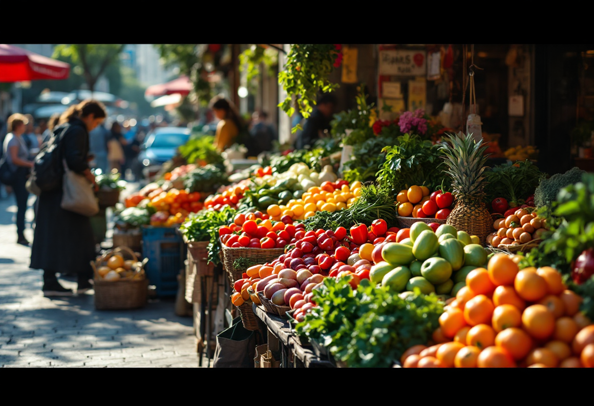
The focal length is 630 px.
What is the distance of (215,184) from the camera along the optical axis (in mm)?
8656

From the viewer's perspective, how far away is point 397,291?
306 cm

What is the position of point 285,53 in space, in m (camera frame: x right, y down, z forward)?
(-0.12, -1.56, 6.64)

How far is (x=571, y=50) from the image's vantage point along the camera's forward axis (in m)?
7.83

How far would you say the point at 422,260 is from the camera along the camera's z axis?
125 inches

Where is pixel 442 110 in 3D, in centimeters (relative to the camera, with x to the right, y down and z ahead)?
(177, -112, 768)

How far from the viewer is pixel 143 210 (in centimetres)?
848

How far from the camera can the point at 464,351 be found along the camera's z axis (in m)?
2.47

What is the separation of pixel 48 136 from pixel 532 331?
1013 cm

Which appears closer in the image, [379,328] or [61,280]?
[379,328]

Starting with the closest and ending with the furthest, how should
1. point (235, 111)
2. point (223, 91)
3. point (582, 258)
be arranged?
point (582, 258)
point (235, 111)
point (223, 91)

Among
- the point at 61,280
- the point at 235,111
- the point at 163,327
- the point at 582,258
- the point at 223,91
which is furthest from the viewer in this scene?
the point at 223,91

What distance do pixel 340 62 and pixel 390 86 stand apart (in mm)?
1102

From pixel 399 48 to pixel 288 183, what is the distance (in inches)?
107

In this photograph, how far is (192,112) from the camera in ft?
122

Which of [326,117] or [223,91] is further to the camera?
[223,91]

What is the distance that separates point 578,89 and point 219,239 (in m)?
5.08

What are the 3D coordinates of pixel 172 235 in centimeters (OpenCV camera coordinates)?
(-154, 40, 783)

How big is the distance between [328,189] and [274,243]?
3.89 feet

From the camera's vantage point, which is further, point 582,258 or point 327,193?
point 327,193

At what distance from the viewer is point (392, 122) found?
6.39m

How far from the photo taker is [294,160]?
741cm

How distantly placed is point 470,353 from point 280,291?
1.47m
